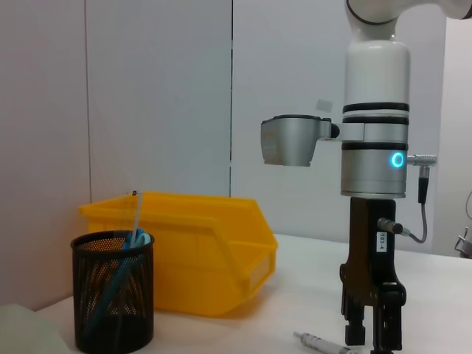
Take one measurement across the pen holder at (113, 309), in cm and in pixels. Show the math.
Real size: about 7.7 cm
Opposite edges: (73, 292), (153, 292)
Apparent size = 153 - 73 = 80 px
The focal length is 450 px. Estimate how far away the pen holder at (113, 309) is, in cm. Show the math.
Depth = focal length * real size / apparent size = 450 * 7.7 / 80 = 43.3 cm
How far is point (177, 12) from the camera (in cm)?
76.6
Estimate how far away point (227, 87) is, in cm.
93.7
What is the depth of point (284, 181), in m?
0.923
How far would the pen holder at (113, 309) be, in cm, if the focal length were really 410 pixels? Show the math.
Depth = focal length * real size / apparent size = 410 * 7.7 / 80 = 39.5 cm
